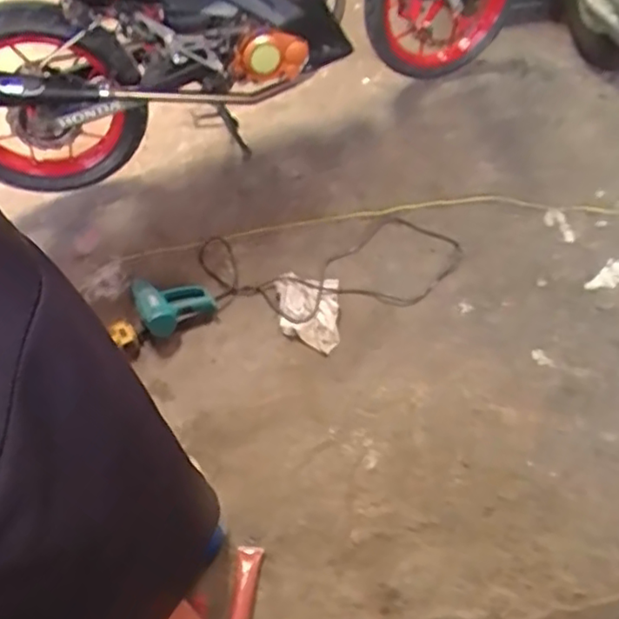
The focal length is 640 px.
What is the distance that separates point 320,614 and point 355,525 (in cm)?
18.3

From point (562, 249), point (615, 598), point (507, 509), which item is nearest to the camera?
point (615, 598)

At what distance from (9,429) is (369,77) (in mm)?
2271

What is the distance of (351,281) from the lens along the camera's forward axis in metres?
1.754

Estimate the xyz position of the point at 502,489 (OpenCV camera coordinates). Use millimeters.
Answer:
(380, 356, 1261)

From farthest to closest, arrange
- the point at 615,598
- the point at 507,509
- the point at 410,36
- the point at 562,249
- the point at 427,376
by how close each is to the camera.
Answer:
the point at 410,36 > the point at 562,249 > the point at 427,376 > the point at 507,509 > the point at 615,598

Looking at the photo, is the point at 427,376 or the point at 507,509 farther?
the point at 427,376

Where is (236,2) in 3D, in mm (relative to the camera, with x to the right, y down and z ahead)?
(-203, -858, 1787)

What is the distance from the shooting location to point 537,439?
4.451 feet

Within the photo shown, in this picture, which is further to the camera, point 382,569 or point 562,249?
point 562,249

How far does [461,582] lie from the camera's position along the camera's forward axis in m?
1.191

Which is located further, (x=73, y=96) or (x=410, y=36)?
(x=410, y=36)

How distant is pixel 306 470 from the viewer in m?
1.370

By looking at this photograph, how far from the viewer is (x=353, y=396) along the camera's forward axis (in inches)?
57.05

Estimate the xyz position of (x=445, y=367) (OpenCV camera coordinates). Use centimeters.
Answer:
(32.3, 13.7, 151.6)

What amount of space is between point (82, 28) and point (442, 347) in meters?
1.238

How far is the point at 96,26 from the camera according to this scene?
5.718 ft

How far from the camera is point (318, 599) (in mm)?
1197

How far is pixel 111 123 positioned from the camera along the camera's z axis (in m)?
1.921

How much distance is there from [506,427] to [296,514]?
0.482 m

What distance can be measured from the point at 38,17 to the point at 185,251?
2.365 ft

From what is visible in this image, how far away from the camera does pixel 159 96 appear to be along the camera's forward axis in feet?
6.031

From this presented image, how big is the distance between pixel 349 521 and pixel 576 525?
444 mm
